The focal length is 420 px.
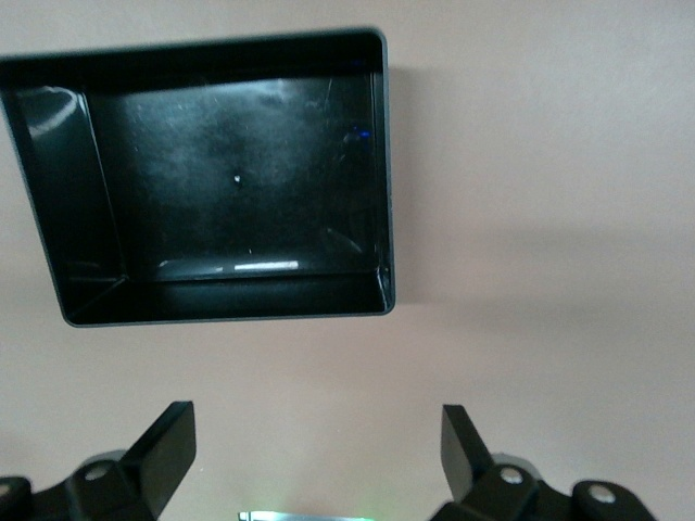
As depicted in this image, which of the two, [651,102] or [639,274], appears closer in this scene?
[651,102]

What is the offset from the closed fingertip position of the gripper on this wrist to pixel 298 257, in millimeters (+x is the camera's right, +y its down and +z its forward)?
(-49, -65, 318)

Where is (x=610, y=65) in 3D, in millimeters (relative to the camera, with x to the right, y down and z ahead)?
(256, -193, 409)

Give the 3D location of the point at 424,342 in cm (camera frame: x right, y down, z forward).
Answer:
(8.9, 9.7, 50.7)

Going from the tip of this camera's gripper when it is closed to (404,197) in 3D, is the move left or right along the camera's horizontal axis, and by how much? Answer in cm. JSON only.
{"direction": "right", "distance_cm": 7.0}

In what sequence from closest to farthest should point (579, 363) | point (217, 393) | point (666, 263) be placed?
1. point (666, 263)
2. point (579, 363)
3. point (217, 393)

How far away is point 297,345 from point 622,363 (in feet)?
1.297

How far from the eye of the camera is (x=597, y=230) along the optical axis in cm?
45.8

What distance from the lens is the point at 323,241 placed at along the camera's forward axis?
475 mm

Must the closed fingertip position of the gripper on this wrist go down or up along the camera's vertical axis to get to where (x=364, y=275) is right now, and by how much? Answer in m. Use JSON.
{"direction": "up", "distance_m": 0.045}

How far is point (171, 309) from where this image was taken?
0.428m

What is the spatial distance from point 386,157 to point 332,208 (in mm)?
128

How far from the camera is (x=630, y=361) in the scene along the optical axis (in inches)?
19.77

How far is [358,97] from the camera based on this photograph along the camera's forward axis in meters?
0.427

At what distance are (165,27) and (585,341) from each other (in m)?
0.577

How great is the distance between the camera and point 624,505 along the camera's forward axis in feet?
0.303

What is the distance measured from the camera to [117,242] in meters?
0.487

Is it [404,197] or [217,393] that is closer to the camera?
[404,197]

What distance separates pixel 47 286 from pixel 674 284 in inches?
29.18

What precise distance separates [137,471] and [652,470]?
66.2 centimetres

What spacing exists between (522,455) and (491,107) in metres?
0.437

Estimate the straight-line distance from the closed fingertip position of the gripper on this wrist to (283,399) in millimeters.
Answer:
401

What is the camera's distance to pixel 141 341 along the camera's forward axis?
1.726 feet

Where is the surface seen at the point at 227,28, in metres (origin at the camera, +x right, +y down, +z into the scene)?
(-0.122, -0.233, 0.416)

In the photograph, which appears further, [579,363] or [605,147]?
[579,363]

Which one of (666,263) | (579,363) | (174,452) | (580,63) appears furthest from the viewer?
(579,363)

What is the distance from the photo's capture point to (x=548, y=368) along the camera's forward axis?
20.06 inches
